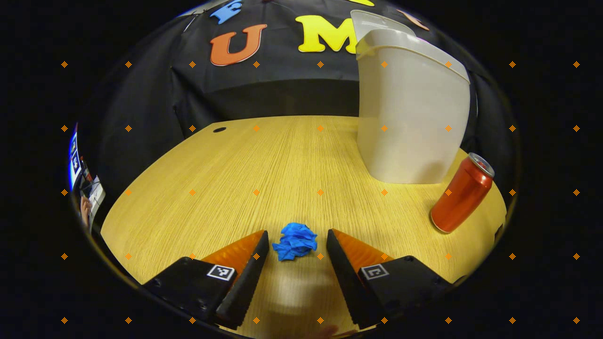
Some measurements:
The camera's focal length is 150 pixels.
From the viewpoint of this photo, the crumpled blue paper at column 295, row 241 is 0.13 metres away.
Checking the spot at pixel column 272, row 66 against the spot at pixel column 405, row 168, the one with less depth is the spot at pixel column 405, row 168.
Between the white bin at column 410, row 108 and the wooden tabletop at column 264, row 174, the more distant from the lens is the wooden tabletop.
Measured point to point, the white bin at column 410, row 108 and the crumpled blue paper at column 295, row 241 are 0.21 metres apart.
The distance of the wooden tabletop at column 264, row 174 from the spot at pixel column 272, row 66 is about 0.52 metres.
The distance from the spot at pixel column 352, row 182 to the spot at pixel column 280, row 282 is 0.18 metres.
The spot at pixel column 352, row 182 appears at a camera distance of 0.21 metres.
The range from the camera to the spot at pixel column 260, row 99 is 0.53 metres.
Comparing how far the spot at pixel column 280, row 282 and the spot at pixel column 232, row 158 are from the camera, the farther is the spot at pixel column 232, row 158.
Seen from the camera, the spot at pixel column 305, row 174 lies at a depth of 0.23 metres.
